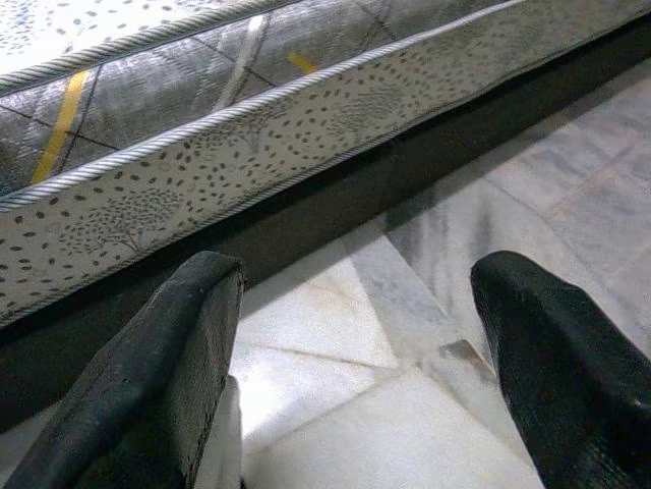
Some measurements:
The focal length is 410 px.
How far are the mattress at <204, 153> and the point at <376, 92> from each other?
roughly 7.9 inches
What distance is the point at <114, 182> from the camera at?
roughly 13.0 inches
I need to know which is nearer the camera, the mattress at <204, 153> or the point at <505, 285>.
the point at <505, 285>
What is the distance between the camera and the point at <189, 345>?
roughly 2.6 inches
